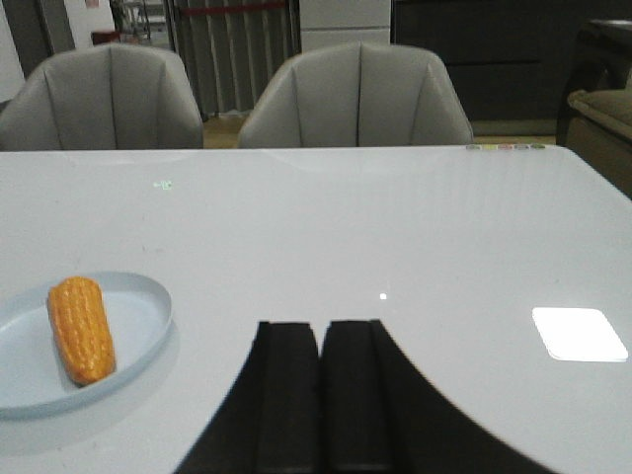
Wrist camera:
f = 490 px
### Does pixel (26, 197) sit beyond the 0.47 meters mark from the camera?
Yes.

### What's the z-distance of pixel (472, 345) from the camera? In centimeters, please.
It's about 41.8 centimeters away.

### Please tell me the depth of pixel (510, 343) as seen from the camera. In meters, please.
Close to 0.419 meters.

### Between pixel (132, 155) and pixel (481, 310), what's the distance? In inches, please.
I'd say 27.3 inches.

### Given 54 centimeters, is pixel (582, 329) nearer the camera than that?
Yes.

